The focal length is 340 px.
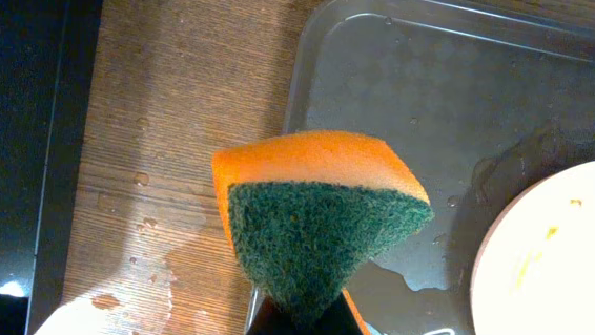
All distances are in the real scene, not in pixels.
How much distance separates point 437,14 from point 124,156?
0.234 m

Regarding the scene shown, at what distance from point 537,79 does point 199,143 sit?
9.51 inches

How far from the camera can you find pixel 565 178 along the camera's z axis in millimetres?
232

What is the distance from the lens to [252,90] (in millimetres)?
234

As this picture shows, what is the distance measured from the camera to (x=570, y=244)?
0.243 meters

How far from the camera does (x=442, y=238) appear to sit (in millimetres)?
244

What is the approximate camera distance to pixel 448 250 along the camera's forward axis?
9.65 inches

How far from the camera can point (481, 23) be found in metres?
0.226

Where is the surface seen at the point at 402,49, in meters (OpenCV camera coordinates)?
(0.072, -0.081, 0.231)

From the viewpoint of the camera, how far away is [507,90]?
0.769 ft

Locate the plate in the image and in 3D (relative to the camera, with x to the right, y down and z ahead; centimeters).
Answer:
(559, 260), at (19.4, 6.9, 24.4)

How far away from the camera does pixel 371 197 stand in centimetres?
6.3

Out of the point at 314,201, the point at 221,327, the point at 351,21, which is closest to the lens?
the point at 314,201

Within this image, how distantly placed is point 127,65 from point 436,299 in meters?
0.275

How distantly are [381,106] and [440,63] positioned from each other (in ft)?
0.168

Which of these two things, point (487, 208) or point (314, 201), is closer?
point (314, 201)

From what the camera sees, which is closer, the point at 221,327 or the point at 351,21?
the point at 351,21

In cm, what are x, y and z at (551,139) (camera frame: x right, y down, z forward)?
(18.3, -2.0, 23.8)
